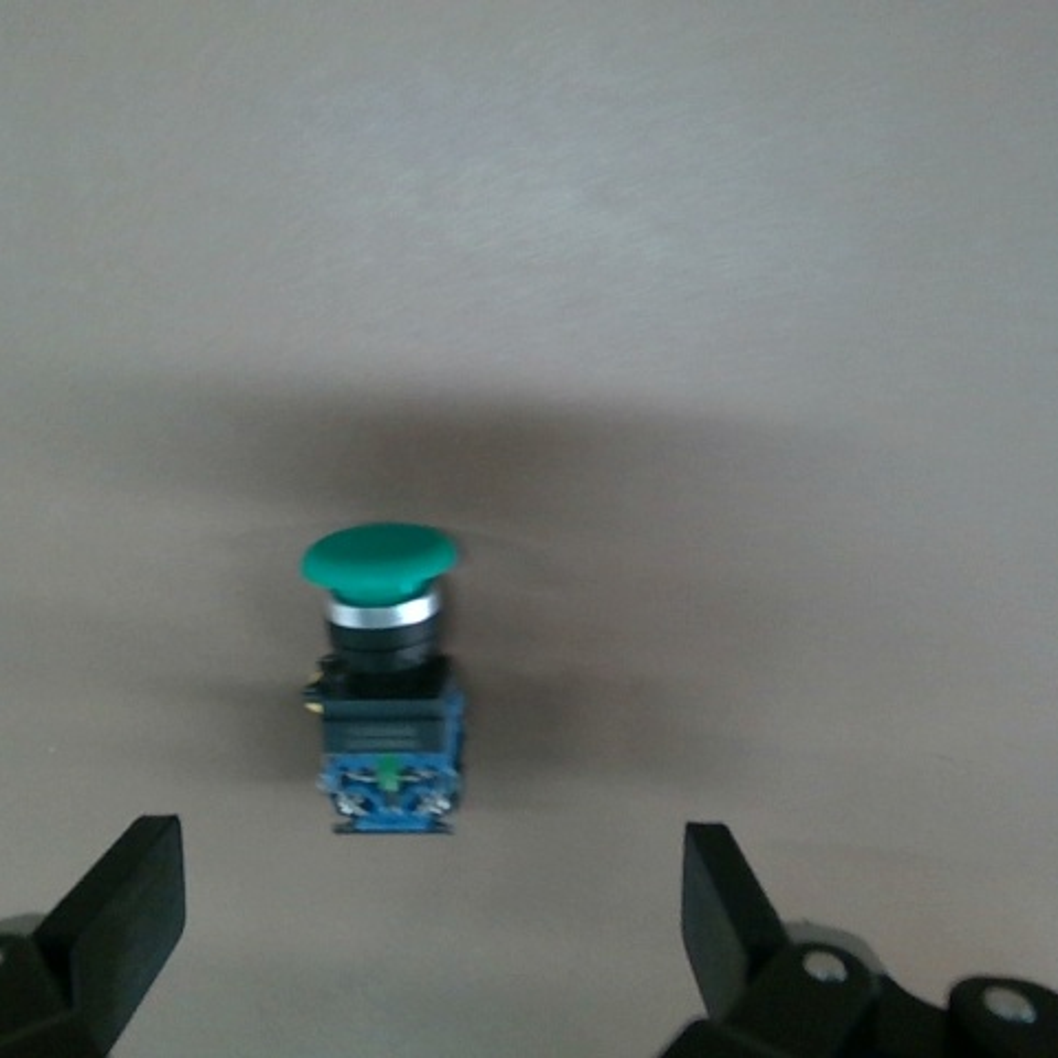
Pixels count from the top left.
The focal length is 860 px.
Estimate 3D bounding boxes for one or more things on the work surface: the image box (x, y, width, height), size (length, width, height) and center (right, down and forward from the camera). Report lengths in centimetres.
green push button switch: [302, 522, 154, 84]; [3.7, 1.6, 2.5]; [-3.8, 0.8, 22.3] cm

